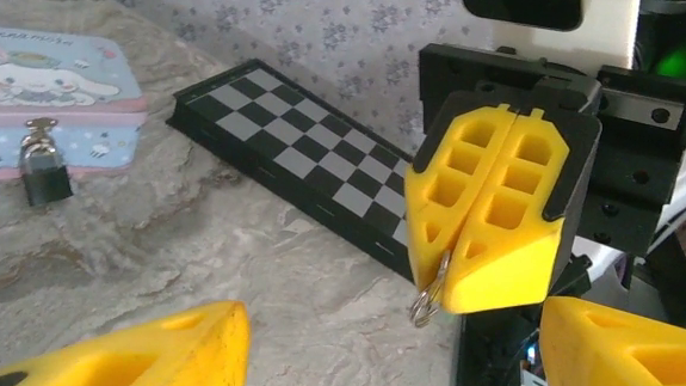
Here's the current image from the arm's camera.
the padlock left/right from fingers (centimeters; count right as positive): -30.0
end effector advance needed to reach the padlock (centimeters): 28.0
